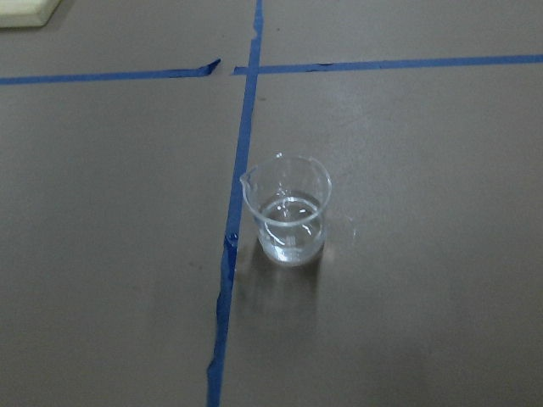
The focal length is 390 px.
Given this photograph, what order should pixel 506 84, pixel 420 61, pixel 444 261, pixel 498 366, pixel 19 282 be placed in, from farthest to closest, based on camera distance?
pixel 420 61, pixel 506 84, pixel 19 282, pixel 444 261, pixel 498 366

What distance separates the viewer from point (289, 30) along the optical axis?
385mm

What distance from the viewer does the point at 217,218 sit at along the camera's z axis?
0.281 m

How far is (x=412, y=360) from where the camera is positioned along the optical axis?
0.724 ft

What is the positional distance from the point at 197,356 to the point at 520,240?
215mm

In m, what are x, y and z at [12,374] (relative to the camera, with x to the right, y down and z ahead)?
(-0.159, 0.105, 0.238)

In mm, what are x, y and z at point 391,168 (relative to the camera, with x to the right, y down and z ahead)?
(88, -25, 289)

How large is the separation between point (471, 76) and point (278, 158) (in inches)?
7.07

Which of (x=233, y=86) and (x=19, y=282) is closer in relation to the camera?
(x=19, y=282)

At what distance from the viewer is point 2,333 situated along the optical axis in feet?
0.825

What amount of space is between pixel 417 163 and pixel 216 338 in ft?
0.612

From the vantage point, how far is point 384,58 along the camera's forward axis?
0.351m

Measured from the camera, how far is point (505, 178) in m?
0.276

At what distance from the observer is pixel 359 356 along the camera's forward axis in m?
0.224

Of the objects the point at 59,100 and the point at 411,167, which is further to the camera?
the point at 59,100

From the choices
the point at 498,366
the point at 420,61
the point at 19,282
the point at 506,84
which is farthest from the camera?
the point at 420,61

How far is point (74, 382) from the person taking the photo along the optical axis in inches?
9.11

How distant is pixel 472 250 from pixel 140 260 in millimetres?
219

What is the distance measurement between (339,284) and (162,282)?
0.116m

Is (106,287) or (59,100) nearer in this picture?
(106,287)

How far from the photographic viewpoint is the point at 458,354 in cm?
22.0

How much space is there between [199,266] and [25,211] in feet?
0.492

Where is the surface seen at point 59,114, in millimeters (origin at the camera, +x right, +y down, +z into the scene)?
(-191, -79, 352)
